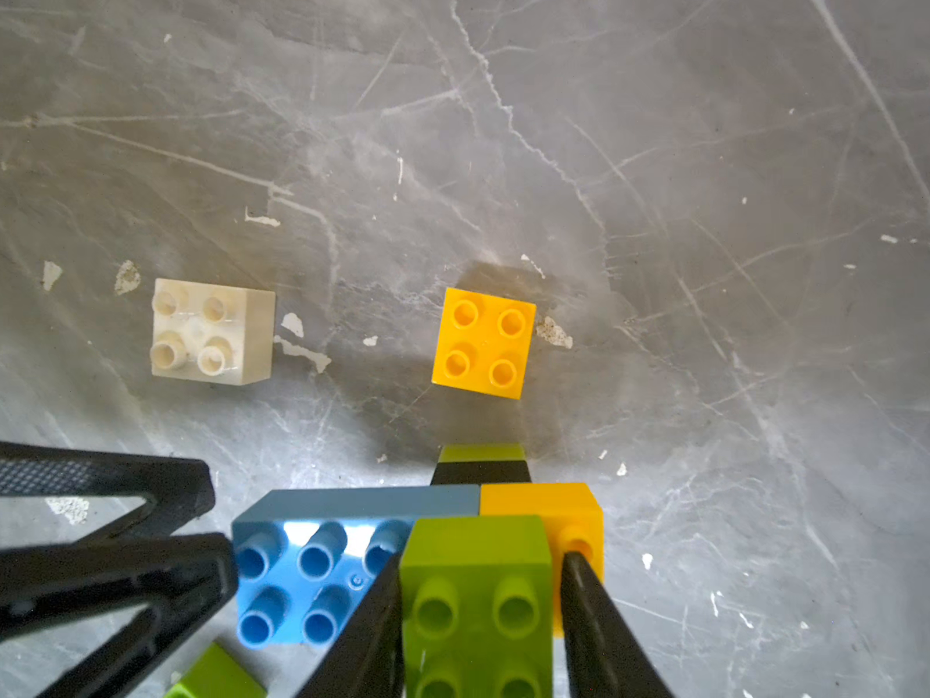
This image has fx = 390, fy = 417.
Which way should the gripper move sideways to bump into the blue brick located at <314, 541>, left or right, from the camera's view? left
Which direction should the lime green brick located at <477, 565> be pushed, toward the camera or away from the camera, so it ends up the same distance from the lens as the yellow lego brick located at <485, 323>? away from the camera
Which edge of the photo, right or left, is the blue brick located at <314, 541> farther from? right
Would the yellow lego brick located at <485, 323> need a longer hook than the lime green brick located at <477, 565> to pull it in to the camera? yes
